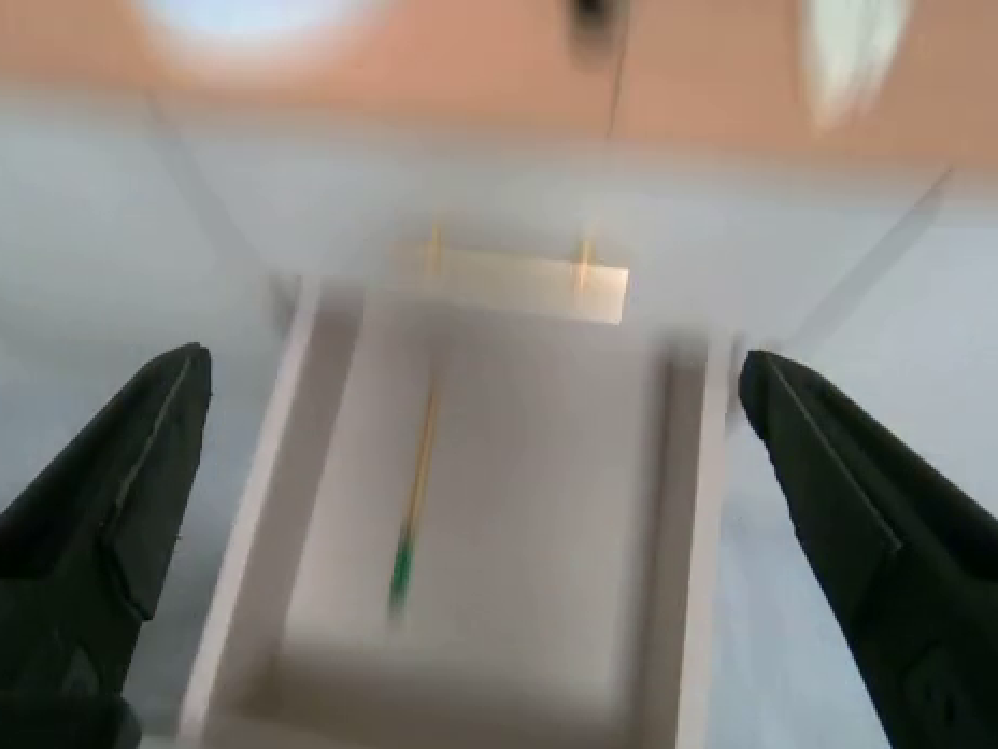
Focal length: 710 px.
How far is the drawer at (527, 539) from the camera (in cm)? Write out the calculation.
True size ≈ 37.5 cm
Endpoints: (237, 515), (713, 555)
Size in the image = √((713 − 237)² + (555 − 515)²) = 478 px
Depth = focal length × true size / size in the image = 710 × 37.5 / 478 = 55.7 cm
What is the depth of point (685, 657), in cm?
50.8
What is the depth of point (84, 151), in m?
0.378
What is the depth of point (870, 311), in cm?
40.2
